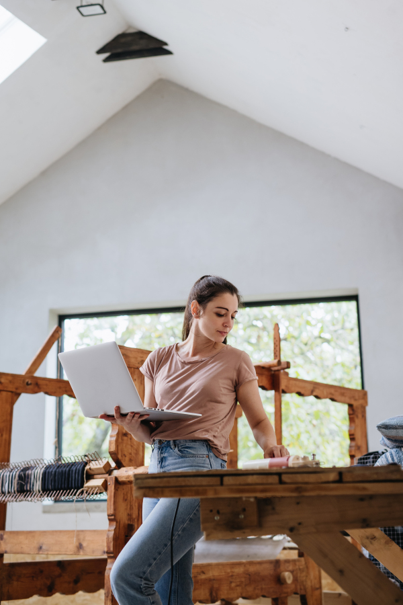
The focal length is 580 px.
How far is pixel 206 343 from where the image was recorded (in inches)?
69.4

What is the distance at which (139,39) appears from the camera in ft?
13.5

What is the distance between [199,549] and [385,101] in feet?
8.13

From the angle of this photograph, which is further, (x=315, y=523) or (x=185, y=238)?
(x=185, y=238)

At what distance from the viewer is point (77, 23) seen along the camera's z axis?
3799 millimetres

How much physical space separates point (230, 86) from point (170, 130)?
69 cm

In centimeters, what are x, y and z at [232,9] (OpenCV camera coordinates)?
(17, -157, 310)

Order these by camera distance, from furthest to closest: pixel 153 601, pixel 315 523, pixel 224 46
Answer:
pixel 224 46
pixel 153 601
pixel 315 523

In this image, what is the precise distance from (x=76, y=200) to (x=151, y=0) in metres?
1.66

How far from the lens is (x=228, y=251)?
13.9ft

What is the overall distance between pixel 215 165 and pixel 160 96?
0.81 m

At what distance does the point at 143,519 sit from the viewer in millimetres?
1577

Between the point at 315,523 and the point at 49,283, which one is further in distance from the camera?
the point at 49,283

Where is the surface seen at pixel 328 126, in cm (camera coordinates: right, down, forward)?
(84, -115, 380)

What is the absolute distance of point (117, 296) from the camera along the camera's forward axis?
4371 millimetres

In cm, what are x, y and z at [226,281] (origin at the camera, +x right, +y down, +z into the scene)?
(7, -6, 176)

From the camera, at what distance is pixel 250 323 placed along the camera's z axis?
4.30 m

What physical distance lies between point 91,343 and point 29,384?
5.42ft

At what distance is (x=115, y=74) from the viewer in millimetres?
4387

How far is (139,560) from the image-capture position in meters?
1.35

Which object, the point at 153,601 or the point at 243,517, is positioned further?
the point at 153,601

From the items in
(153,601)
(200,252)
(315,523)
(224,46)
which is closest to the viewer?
(315,523)

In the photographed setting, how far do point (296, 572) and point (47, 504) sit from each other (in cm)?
212
